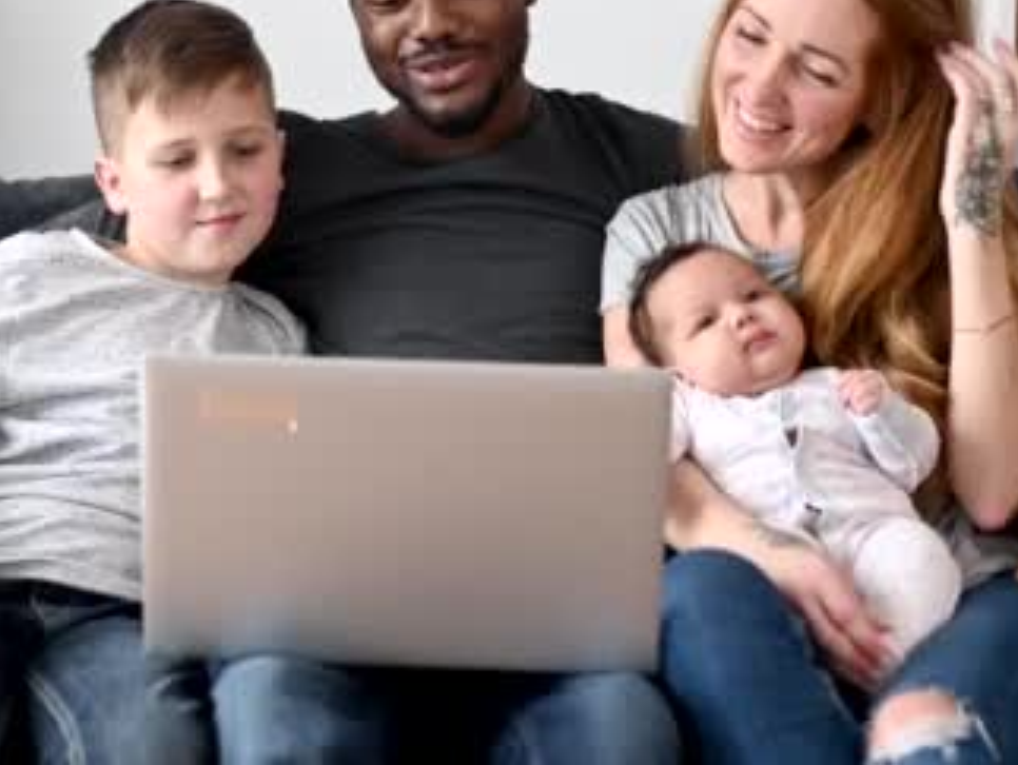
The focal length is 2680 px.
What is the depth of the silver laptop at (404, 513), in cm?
186.7
